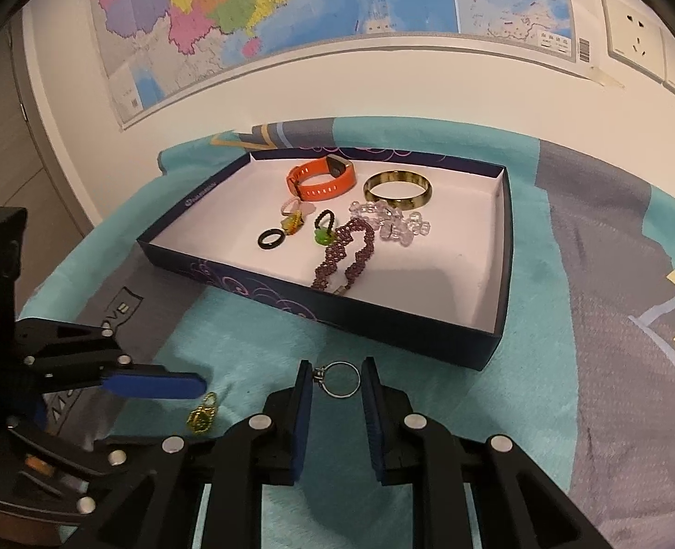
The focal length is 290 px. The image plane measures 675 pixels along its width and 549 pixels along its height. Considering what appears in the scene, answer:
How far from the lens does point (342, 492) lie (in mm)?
95

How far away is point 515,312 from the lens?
0.144 meters

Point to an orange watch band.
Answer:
(322, 179)

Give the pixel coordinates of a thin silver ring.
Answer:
(341, 380)

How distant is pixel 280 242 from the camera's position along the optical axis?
0.223m

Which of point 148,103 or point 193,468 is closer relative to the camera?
point 193,468

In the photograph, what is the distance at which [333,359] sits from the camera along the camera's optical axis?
0.475 ft

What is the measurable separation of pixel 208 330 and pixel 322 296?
3.48 inches

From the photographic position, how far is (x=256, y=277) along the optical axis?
6.23 inches

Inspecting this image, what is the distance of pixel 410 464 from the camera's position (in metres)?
0.062

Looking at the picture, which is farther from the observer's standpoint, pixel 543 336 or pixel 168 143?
pixel 168 143

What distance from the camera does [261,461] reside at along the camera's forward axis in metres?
0.063

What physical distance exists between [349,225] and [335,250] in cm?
2.6

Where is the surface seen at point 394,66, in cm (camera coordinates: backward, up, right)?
(-26.8, 24.9, 6.8)

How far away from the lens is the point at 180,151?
18.94 inches

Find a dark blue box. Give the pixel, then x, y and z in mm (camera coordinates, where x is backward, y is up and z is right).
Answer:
[334, 312], at (-145, -19, -2)

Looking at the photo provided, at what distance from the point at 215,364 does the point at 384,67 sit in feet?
1.151

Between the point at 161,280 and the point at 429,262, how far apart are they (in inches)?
8.87

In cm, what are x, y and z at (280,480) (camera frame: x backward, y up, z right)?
(-6.2, -5.6, -1.6)

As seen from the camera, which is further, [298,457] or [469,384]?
[469,384]
